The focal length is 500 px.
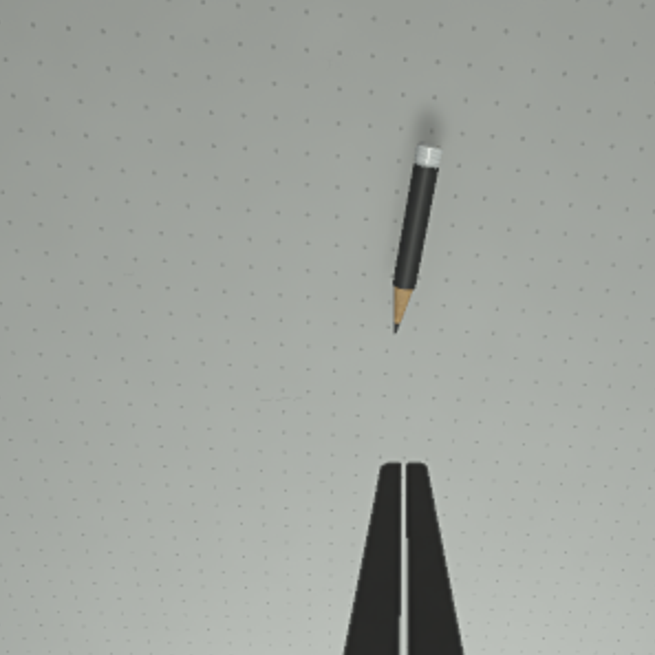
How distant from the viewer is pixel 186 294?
245 mm

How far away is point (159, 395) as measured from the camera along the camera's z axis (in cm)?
27.0

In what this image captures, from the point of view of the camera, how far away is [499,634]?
1.026 ft

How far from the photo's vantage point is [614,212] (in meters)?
0.20

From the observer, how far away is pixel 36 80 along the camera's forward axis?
0.22 meters

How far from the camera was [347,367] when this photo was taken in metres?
0.25

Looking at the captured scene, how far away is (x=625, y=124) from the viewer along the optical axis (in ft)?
0.61

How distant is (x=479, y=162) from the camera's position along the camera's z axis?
201mm
